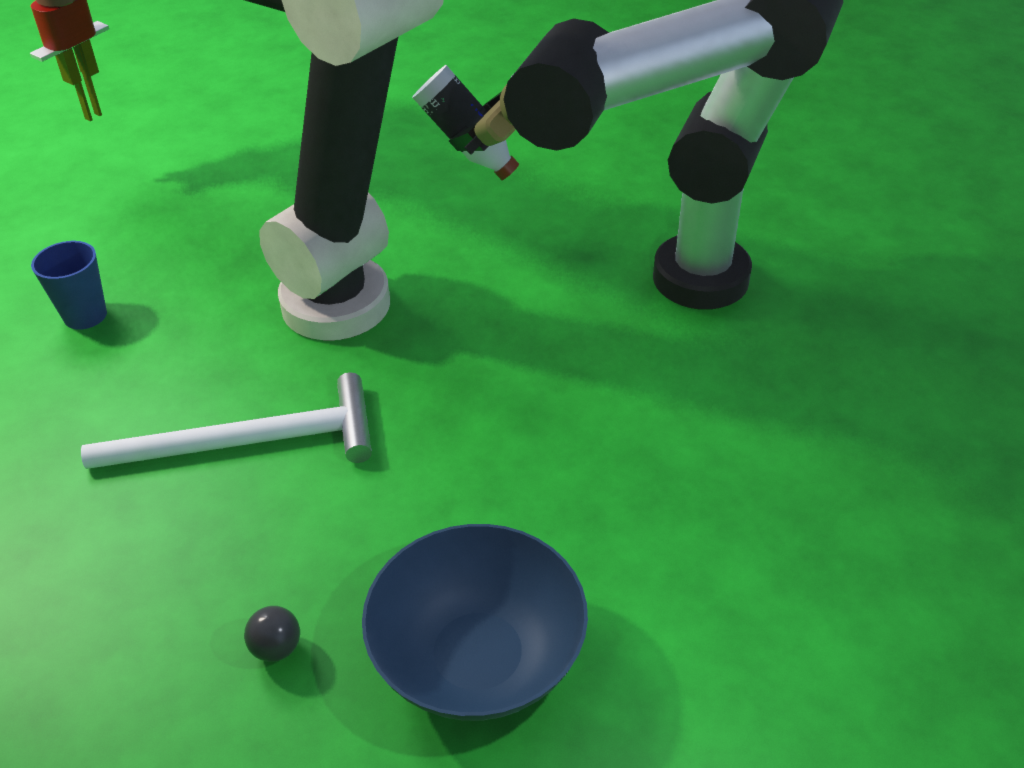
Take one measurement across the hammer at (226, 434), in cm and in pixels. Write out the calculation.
Real size ~ 29.1 cm
Endpoints: (81, 455), (366, 415)
Apparent size = sqrt((366 - 81)**2 + (455 - 415)**2) = 288 px
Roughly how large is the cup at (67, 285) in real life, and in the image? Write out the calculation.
Real size ~ 10.3 cm
Endpoints: (59, 242), (77, 329)
Apparent size = sqrt((77 - 59)**2 + (329 - 242)**2) = 89 px
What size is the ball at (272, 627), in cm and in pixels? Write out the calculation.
Real size ~ 4.7 cm
Endpoints: (272, 605), (272, 661)
Apparent size = 661 - 605 = 56 px
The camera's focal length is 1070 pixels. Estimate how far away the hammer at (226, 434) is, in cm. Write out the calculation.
Depth = focal length * real size / apparent size = 1070 * 29.1 / 288 = 108.1 cm
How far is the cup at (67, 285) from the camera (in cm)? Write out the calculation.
Depth = focal length * real size / apparent size = 1070 * 10.3 / 89 = 123.8 cm
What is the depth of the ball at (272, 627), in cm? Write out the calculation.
Depth = focal length * real size / apparent size = 1070 * 4.7 / 56 = 89.8 cm
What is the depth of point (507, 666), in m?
0.92
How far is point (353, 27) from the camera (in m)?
0.90
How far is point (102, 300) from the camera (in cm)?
126.2
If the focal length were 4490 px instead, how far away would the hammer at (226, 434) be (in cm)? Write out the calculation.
Depth = focal length * real size / apparent size = 4490 * 29.1 / 288 = 453.7 cm
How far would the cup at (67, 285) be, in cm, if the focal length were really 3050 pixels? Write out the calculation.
Depth = focal length * real size / apparent size = 3050 * 10.3 / 89 = 353.0 cm
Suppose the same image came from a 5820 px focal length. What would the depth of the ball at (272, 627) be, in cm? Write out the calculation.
Depth = focal length * real size / apparent size = 5820 * 4.7 / 56 = 488.5 cm
